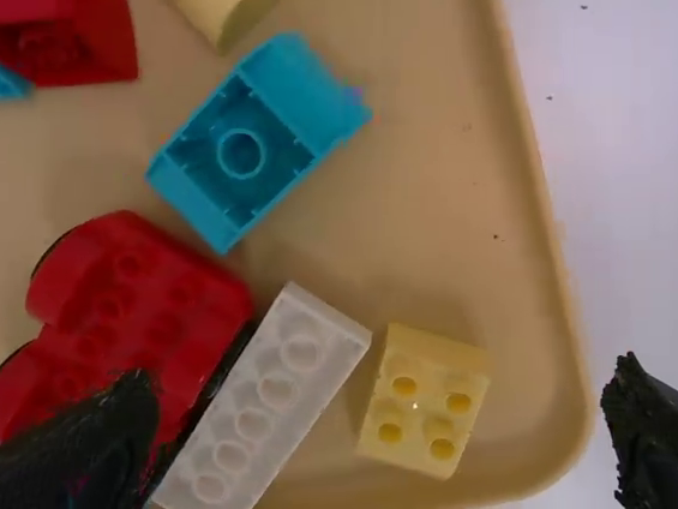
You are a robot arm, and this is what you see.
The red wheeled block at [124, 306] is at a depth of 139 mm.
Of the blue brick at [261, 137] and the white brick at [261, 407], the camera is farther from the white brick.
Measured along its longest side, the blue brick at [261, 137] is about 58 mm.
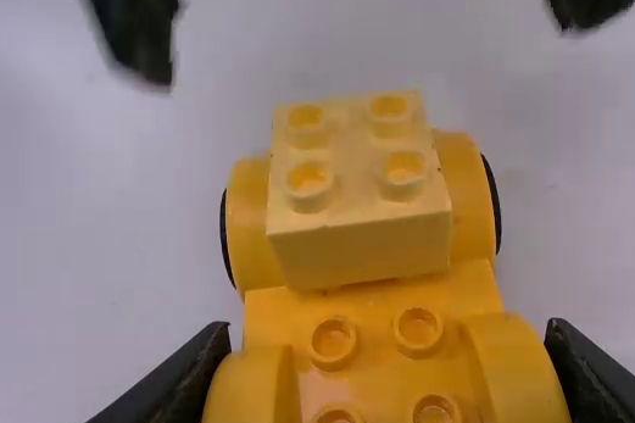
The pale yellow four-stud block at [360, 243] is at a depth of 85 mm.
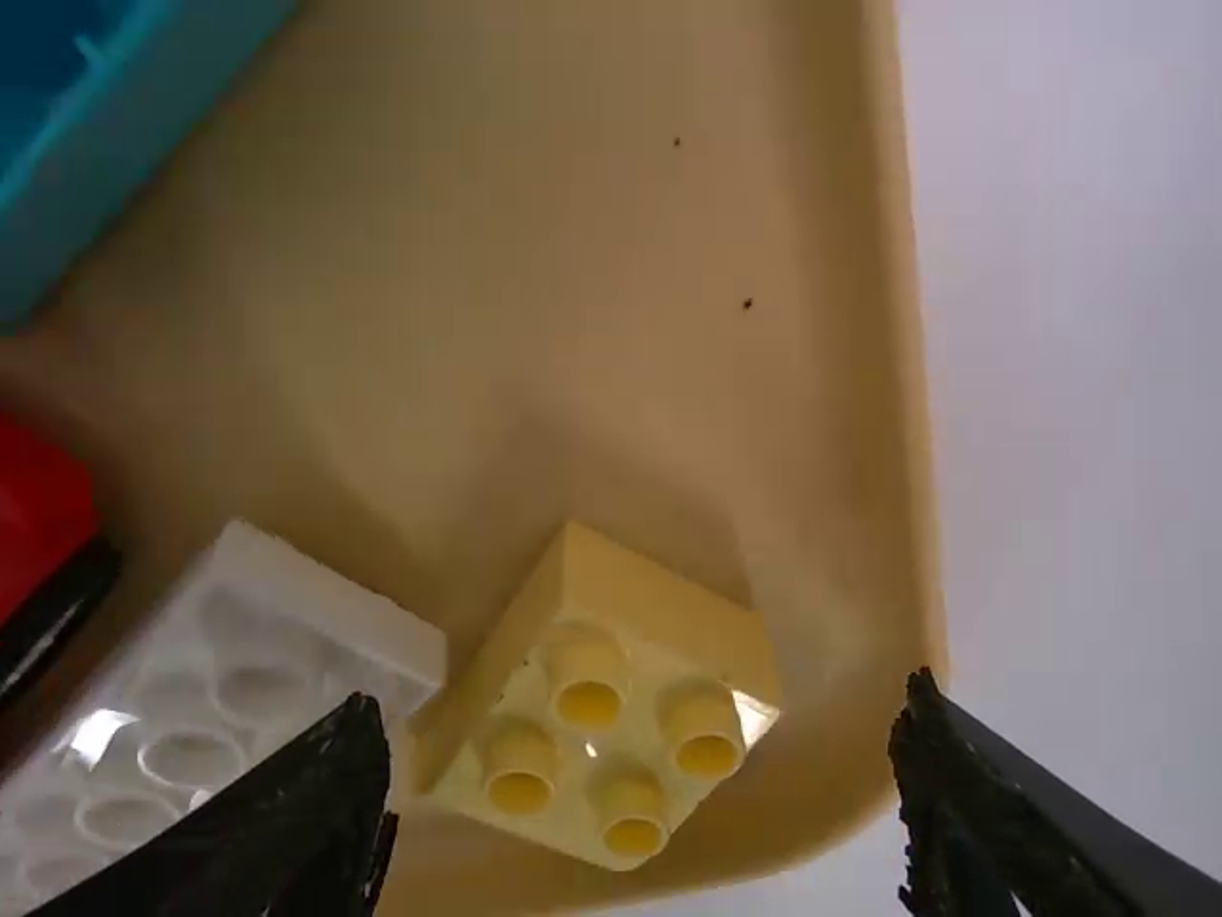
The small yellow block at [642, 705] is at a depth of 93 mm.
